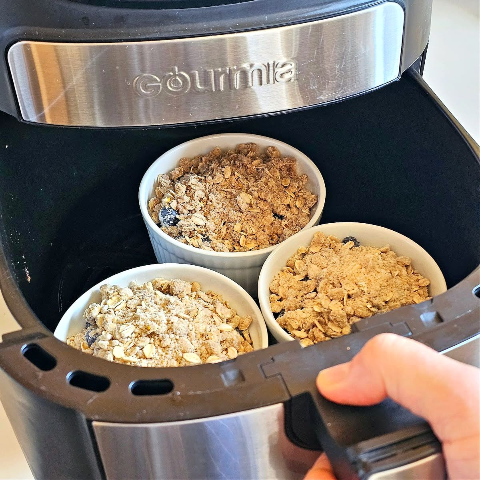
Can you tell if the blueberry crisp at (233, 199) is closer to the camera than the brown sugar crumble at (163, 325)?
nope
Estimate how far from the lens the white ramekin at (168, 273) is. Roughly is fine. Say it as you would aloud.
forty-one centimetres
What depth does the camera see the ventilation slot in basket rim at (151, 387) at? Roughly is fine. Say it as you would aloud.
twenty-eight centimetres
